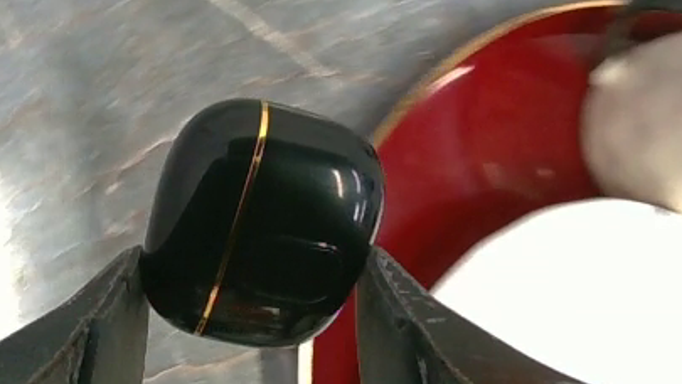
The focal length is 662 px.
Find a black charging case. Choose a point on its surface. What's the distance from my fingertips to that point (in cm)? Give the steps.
Where the fingertips would meet: at (255, 260), depth ≈ 14.9 cm
Black charging case: at (262, 216), depth ≈ 12.4 cm
Forward = object depth - fingertip depth = 12.4 - 14.9 = -2.5 cm
Right of the fingertips ≈ 0.2 cm
Down from the fingertips ≈ -1.1 cm
Straight-line distance = √(forward² + right² + down²) = √((-2.5)² + 0.2² + (-1.1)²) = 2.7 cm
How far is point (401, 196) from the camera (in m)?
0.284
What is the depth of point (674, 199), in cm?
26.5
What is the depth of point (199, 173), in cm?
12.2
